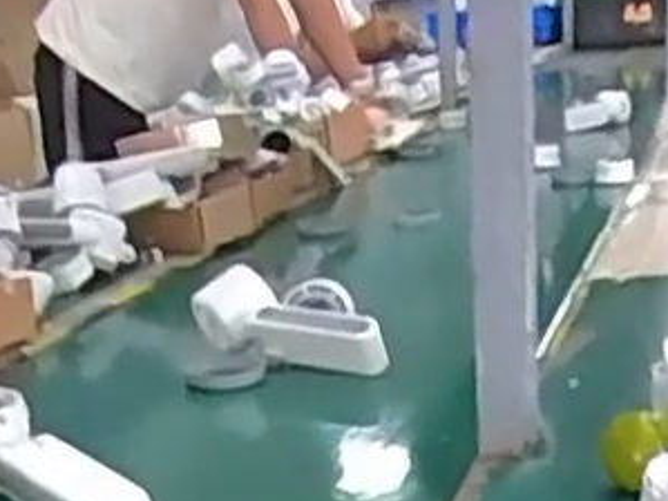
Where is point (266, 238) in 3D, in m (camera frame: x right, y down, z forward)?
(-0.078, -0.014, 1.619)

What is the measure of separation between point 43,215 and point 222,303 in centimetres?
34.8

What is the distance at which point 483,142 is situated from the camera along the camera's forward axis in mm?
771

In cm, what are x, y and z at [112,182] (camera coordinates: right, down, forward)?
(-23.6, -7.3, 149.3)

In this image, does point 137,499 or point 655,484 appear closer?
point 655,484

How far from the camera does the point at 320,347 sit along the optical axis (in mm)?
1049

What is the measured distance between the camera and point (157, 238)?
4.869ft

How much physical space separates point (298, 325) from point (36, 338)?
240mm

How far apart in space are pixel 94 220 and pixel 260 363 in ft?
1.229

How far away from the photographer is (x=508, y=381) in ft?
2.624

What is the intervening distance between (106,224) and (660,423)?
787 mm

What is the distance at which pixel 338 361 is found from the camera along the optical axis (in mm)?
1045

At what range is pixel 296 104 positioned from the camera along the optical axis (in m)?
2.104

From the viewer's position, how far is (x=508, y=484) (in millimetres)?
743

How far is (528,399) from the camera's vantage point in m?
0.804

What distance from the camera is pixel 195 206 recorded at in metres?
1.550

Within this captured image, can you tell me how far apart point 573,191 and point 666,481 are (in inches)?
51.44

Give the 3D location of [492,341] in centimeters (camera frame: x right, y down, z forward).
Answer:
(9.0, 5.1, 79.4)

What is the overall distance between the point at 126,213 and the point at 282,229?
23.5cm
